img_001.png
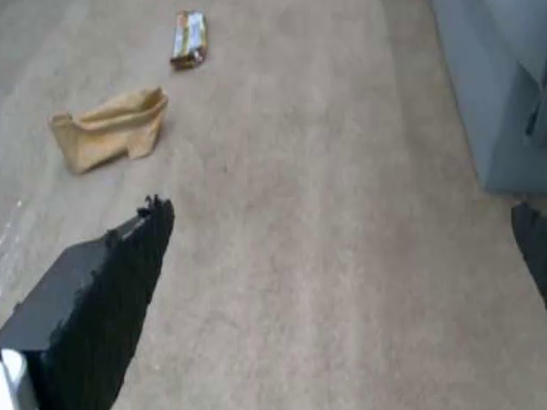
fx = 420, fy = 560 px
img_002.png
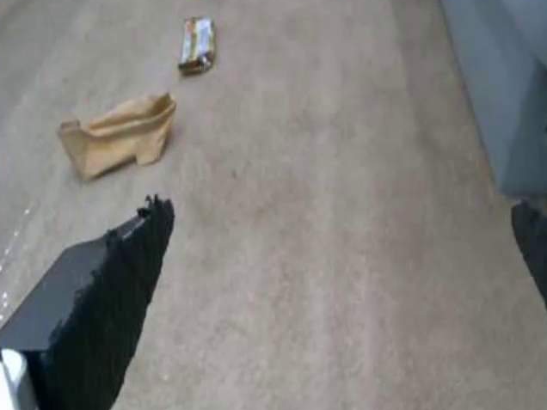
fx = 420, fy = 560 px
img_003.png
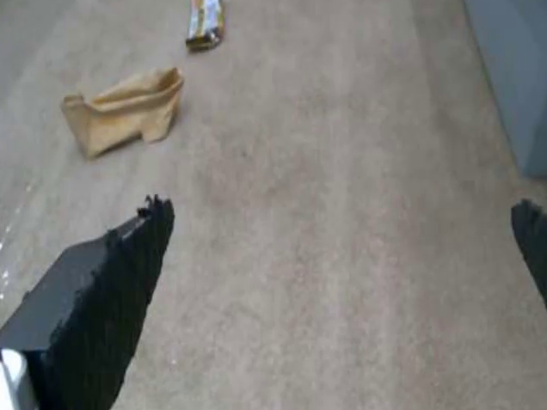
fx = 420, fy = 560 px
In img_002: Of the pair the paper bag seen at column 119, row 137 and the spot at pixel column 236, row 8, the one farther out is the spot at pixel column 236, row 8.
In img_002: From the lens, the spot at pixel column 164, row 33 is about 39.4 inches away.
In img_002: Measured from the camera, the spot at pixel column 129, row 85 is 35.0 inches away.
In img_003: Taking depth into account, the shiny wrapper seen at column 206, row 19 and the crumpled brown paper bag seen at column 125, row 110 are 11.3 inches apart.
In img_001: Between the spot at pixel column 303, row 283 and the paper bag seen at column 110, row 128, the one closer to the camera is the spot at pixel column 303, row 283.
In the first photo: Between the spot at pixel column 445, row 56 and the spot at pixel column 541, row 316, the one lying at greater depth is the spot at pixel column 445, row 56.
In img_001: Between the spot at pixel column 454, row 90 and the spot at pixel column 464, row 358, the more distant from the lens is the spot at pixel column 454, row 90.
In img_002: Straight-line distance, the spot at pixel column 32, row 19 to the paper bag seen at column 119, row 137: 22.8 inches.
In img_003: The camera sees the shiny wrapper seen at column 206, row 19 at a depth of 35.6 inches.
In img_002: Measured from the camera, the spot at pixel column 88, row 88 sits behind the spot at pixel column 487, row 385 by 17.9 inches.
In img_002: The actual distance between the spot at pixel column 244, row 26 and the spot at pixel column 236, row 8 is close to 3.1 inches.
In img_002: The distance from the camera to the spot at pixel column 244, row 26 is 38.7 inches.
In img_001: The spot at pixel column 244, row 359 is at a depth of 20.2 inches.
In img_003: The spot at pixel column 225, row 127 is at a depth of 27.9 inches.
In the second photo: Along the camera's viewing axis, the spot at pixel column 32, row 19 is 43.9 inches out.
